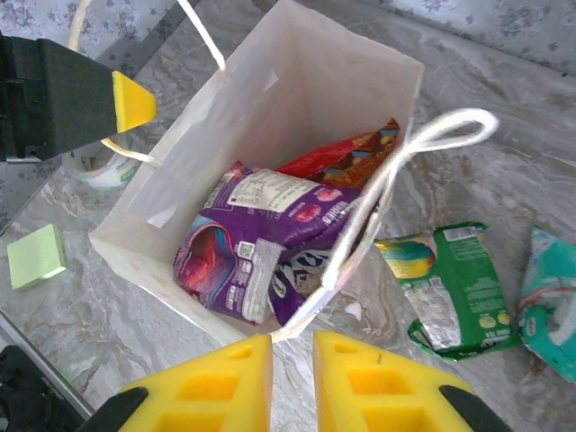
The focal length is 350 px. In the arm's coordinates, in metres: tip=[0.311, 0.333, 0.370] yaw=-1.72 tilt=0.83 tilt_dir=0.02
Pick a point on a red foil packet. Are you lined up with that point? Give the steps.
Red foil packet: pixel (346, 153)
Going straight down, the gripper lands at: (346, 351)
Offset right in the image ≈ 0.019 m
Offset up in the image ≈ 0.151 m
Image right, in the arm's axes = (cos(yaw), sin(yaw)) = (cos(-1.72), sin(-1.72)) = (-0.149, -0.989)
Image up, in the arm's axes = (-sin(yaw), cos(yaw)) = (0.989, -0.149)
Move = offset right · image right + offset up · image up = 0.019 · (-0.149, -0.989) + 0.151 · (0.989, -0.149) = (0.147, -0.041) m
Target = tip + move = (0.311, 0.333) + (0.147, -0.041) = (0.458, 0.292) m
Length of the move = √(0.147² + (-0.041)²) = 0.153 m
Lined up (within 0.02 m)? 0.153 ≥ 0.02, so no
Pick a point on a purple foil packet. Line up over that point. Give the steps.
Purple foil packet: pixel (261, 238)
Going straight down, the gripper lands at: (346, 351)
Offset right in the image ≈ -0.042 m
Offset up in the image ≈ 0.071 m
Image right, in the arm's axes = (cos(yaw), sin(yaw)) = (cos(-1.72), sin(-1.72)) = (-0.149, -0.989)
Image up, in the arm's axes = (-sin(yaw), cos(yaw)) = (0.989, -0.149)
Move = offset right · image right + offset up · image up = -0.042 · (-0.149, -0.989) + 0.071 · (0.989, -0.149) = (0.076, 0.031) m
Target = tip + move = (0.311, 0.333) + (0.076, 0.031) = (0.387, 0.364) m
Length of the move = √(0.076² + 0.031²) = 0.082 m
Lined up before the move (within 0.02 m)? 0.082 ≥ 0.02, so no
